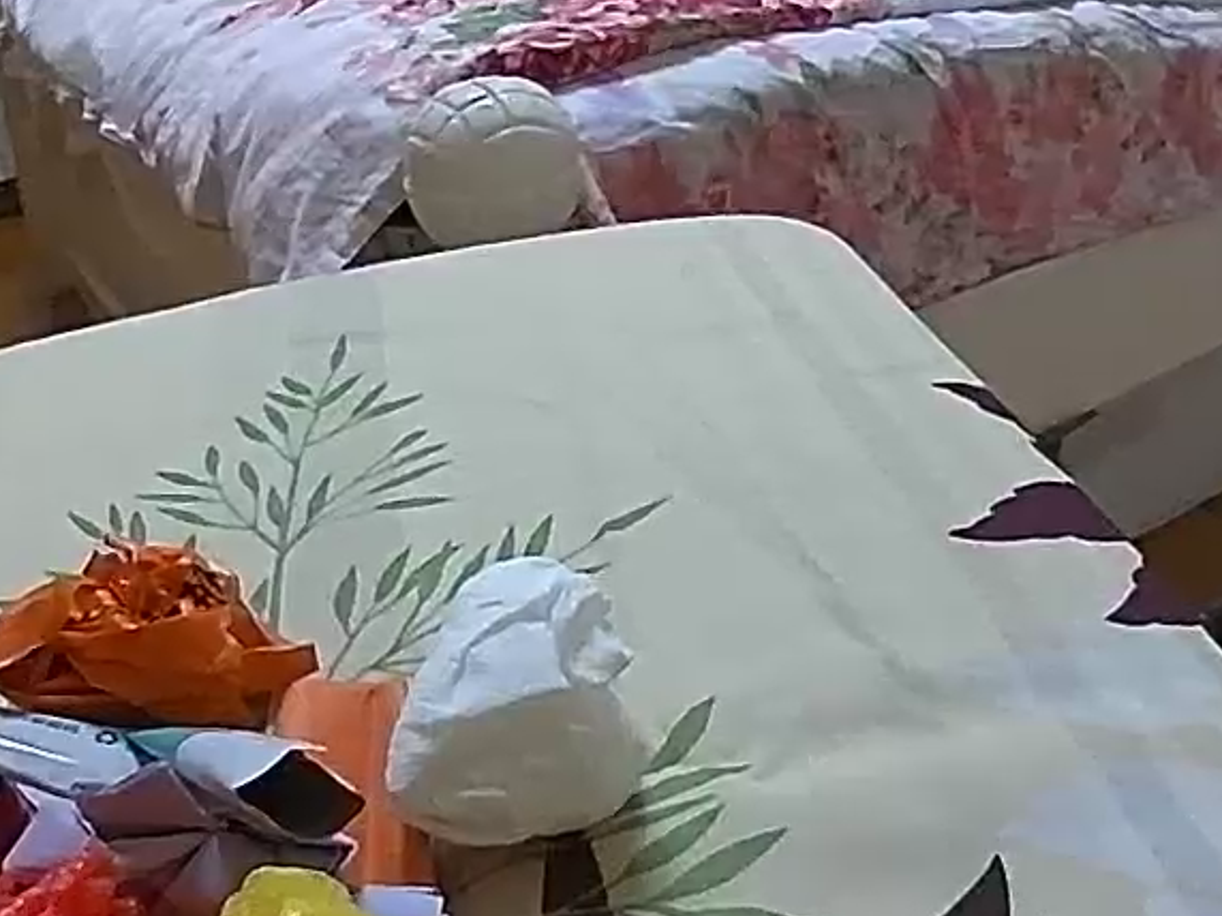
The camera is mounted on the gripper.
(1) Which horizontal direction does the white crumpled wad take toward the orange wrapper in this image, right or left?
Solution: Left
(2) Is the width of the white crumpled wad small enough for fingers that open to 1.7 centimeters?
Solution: No
